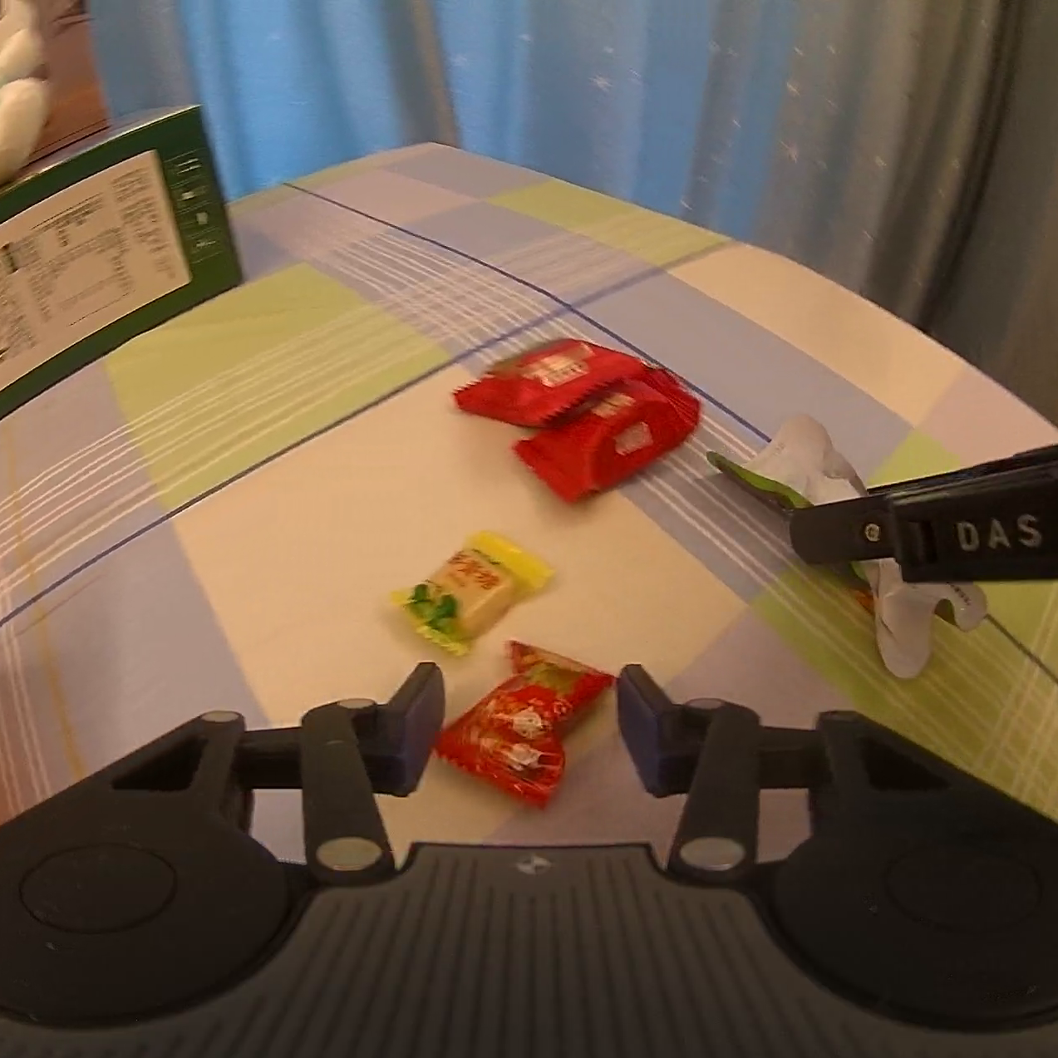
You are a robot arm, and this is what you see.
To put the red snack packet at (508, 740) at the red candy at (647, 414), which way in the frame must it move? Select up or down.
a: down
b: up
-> b
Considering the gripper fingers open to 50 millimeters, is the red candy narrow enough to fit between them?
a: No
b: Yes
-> b
